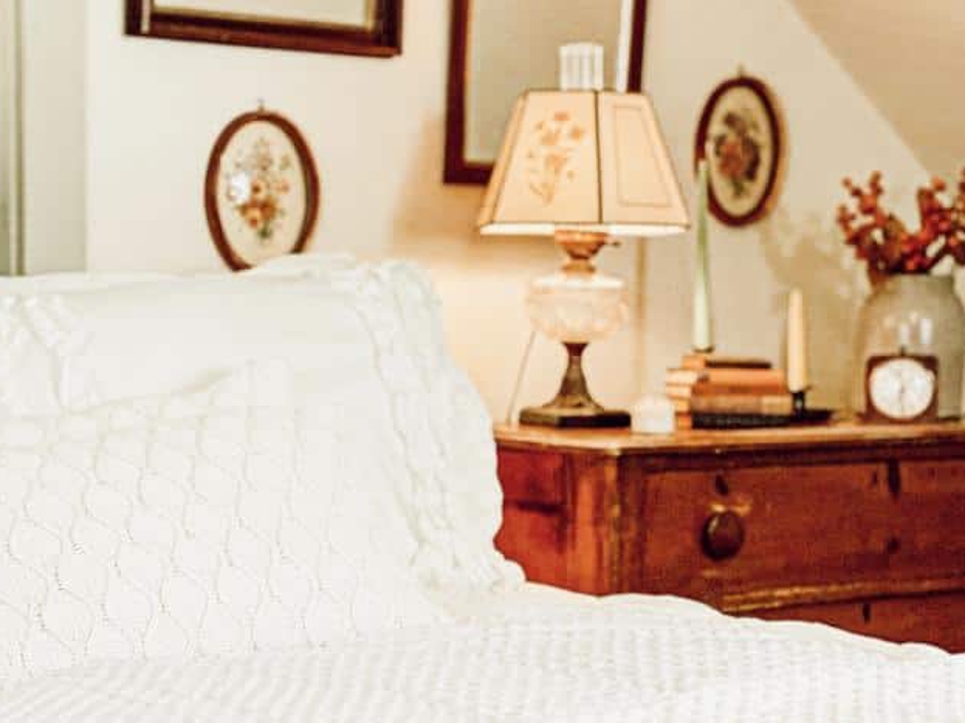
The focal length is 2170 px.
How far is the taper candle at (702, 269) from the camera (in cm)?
350.8
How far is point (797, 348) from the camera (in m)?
3.49
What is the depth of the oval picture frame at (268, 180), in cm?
324.4
